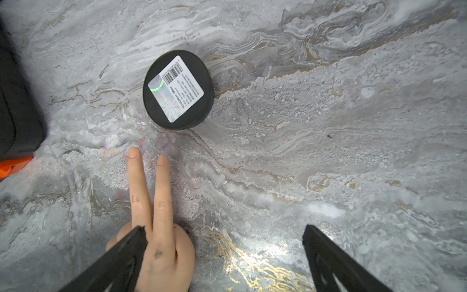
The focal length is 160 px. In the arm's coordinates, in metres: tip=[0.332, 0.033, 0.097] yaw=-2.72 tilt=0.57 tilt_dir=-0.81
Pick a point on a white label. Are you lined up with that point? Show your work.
White label: pixel (175, 88)
Spot straight below the gripper: (244, 197)
Offset right in the image ≈ -0.074 m
Offset up in the image ≈ 0.113 m
Image right, in the arm's axes = (cos(yaw), sin(yaw)) = (cos(-2.72), sin(-2.72)) = (-0.912, -0.409)
Image up, in the arm's axes = (-sin(yaw), cos(yaw)) = (0.409, -0.912)
Move = offset right × image right + offset up × image up = -0.074 × (-0.912, -0.409) + 0.113 × (0.409, -0.912) = (0.114, -0.073) m
Target = tip + move = (0.332, 0.033) + (0.114, -0.073) = (0.446, -0.040) m
Distance to move = √(0.114² + (-0.073)²) = 0.135 m
Lined up (within 0.02 m)? 0.135 ≥ 0.02, so no
